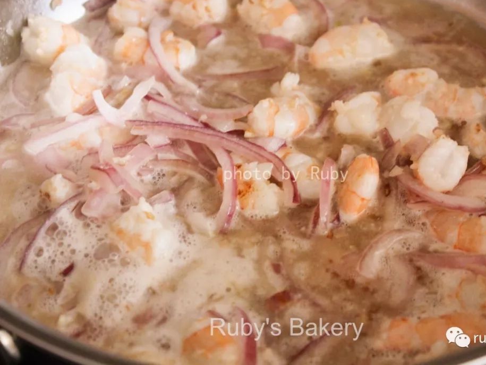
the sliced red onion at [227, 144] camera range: 33.6 centimetres
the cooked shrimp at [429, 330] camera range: 28.7 centimetres
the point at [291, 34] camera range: 39.6 centimetres
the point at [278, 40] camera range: 39.3 centimetres
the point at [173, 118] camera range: 34.8 centimetres
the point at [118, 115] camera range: 35.0 centimetres
